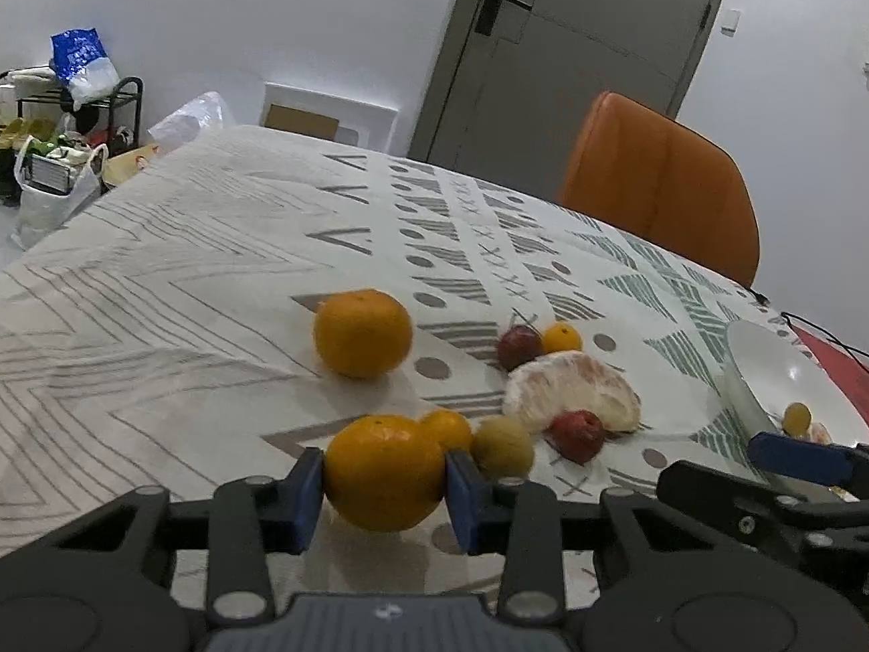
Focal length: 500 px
(1) In terms of depth, which comes first from the camera: the small orange fruit located at [363, 331] or the large orange located at [382, 466]?
Solution: The large orange is nearer.
(2) how wide would u say the small orange fruit located at [363, 331] is
Solution: Looks like 44 mm.
(3) Estimate the camera's range to the dark red fruit located at [578, 433].
Solution: Roughly 219 mm from the viewpoint.
(4) How far is the dark red fruit located at [578, 433] away from the large orange located at [382, 466]?
Solution: I'd say 123 mm.
